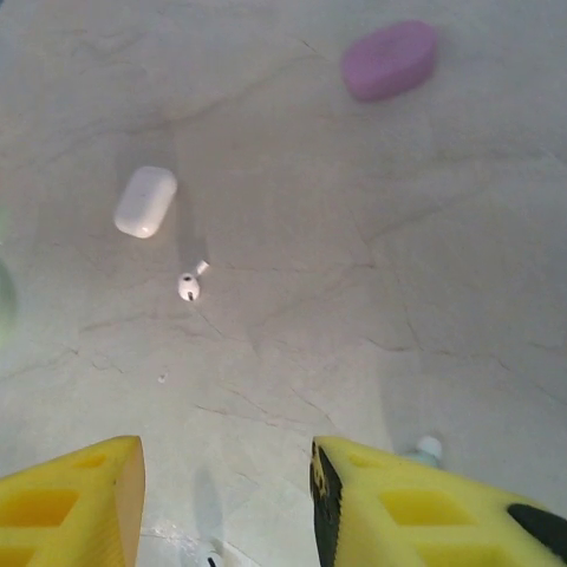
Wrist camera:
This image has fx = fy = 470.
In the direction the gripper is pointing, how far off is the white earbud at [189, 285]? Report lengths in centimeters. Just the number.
22.4
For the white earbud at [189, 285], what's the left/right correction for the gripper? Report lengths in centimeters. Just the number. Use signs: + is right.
-2.3
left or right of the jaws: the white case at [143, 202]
left
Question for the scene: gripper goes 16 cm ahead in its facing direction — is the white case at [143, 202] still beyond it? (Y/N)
Y
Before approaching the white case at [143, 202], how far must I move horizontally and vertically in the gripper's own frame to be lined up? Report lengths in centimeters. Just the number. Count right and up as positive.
[-6.2, -3.1]
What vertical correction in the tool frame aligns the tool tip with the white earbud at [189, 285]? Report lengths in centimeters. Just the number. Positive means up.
-7.1
